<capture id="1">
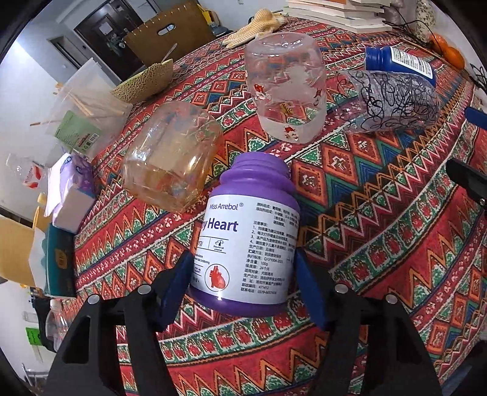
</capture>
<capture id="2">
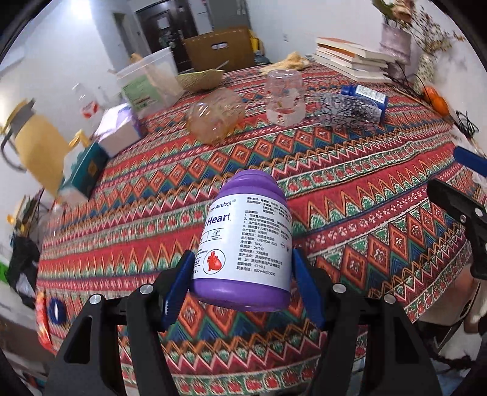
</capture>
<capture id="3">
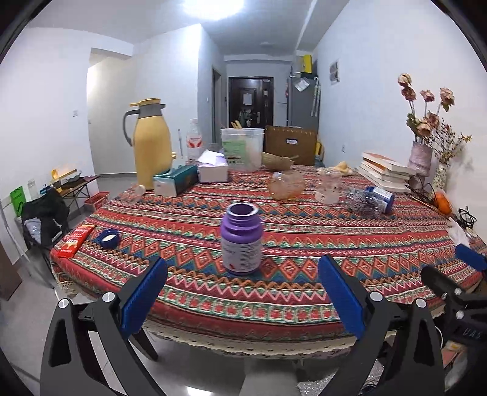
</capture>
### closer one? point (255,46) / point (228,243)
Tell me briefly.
Closer: point (228,243)

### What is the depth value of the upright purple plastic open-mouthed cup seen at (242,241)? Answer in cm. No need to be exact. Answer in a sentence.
That's 24 cm.

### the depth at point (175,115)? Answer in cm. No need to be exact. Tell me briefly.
Roughly 259 cm from the viewpoint.

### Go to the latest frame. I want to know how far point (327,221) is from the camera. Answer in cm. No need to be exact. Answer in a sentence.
It's 41 cm away.

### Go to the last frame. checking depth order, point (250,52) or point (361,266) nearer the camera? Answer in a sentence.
Point (361,266) sits closer.

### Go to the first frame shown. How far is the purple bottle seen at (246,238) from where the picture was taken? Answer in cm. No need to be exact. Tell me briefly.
9 cm.

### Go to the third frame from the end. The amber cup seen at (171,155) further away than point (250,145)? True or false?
false

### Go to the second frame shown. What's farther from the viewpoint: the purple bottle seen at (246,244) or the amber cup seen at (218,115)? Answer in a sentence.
The amber cup is further away.

